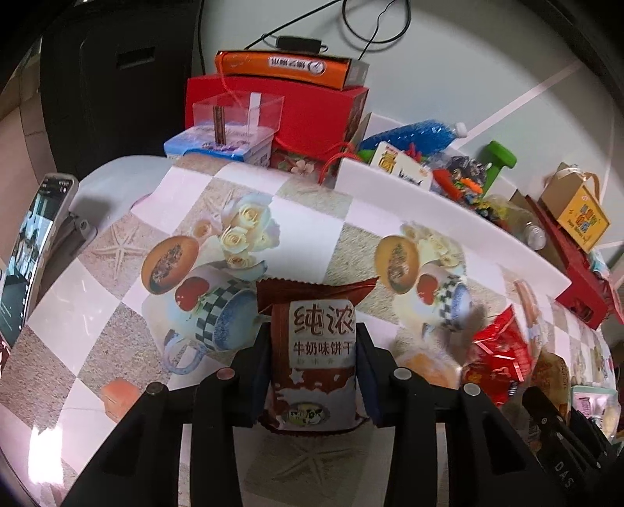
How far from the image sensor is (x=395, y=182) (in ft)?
0.74

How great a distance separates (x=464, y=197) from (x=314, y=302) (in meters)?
0.38

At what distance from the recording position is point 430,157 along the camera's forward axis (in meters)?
0.39

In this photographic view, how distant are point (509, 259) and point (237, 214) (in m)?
0.31

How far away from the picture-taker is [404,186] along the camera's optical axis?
224 mm

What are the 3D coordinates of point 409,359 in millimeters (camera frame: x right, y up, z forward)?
(67, -61, 145)

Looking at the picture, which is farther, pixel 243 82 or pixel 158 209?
pixel 243 82

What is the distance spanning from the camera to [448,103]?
35.2cm

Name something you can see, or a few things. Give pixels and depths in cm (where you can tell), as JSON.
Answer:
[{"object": "brown milk biscuit packet", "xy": [318, 346], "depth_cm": 9.9}, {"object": "stand", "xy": [64, 245]}]

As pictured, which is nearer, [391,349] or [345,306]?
[345,306]

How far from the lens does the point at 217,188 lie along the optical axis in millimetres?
191

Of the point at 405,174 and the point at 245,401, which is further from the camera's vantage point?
the point at 405,174

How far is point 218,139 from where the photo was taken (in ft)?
0.88

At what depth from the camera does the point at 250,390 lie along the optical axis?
0.07 metres

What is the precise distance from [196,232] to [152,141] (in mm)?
304

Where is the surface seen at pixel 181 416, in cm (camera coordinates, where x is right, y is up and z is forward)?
(-4.4, -5.0, 6.1)

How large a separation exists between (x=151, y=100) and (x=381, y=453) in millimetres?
527

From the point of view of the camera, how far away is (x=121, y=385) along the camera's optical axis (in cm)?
9.7
